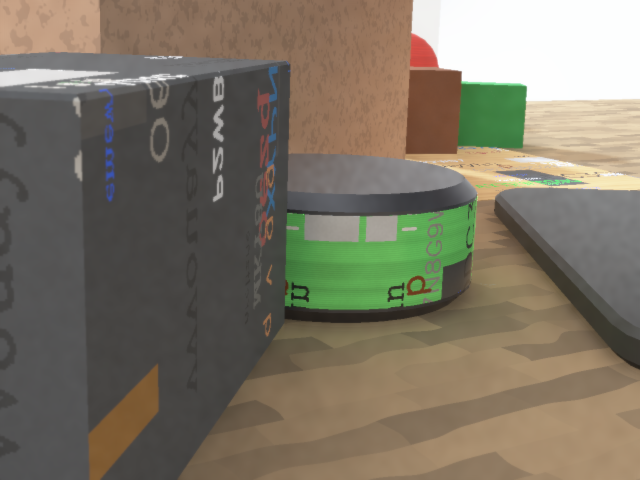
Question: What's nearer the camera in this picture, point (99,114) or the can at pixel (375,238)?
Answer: point (99,114)

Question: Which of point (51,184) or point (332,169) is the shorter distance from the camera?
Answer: point (51,184)

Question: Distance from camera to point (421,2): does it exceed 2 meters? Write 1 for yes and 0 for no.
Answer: 1

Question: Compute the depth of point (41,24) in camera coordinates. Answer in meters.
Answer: 0.268 meters

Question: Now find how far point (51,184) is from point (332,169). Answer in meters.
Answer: 0.174 meters

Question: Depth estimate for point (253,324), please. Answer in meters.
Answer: 0.211 meters

